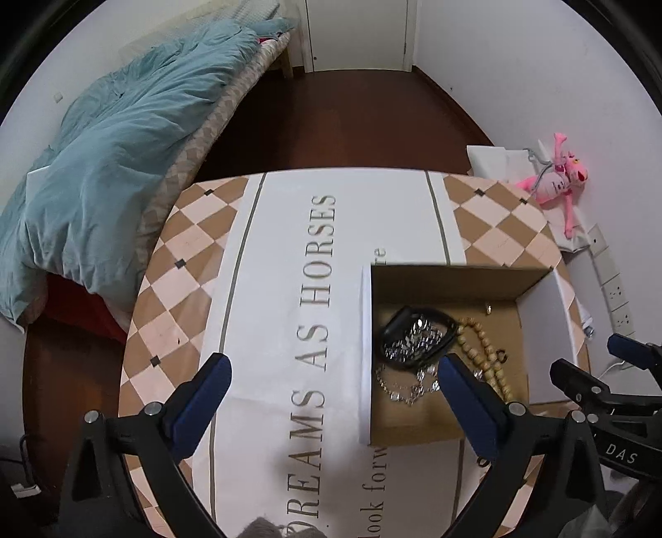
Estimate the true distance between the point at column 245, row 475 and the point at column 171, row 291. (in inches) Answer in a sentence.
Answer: The Euclidean distance from the point at column 245, row 475 to the point at column 171, row 291 measures 8.4 inches.
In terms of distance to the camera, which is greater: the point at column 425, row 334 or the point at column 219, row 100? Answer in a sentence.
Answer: Given the point at column 425, row 334 and the point at column 219, row 100, the farther one from the lens is the point at column 219, row 100.
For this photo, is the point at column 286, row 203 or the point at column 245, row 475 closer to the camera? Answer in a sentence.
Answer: Comparing how far the point at column 286, row 203 and the point at column 245, row 475 are from the camera, the nearer is the point at column 245, row 475.
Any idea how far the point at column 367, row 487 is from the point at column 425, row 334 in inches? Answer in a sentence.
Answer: The distance from the point at column 367, row 487 to the point at column 425, row 334 is 5.7 inches.
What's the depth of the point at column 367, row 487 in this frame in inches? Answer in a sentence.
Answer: The estimated depth of the point at column 367, row 487 from the camera is 6.3 inches.
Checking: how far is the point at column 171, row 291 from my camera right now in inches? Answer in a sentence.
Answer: Looking through the camera, the point at column 171, row 291 is about 10.0 inches away.
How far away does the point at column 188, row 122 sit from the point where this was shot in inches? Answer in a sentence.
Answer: The scene depth at the point at column 188, row 122 is 14.9 inches.
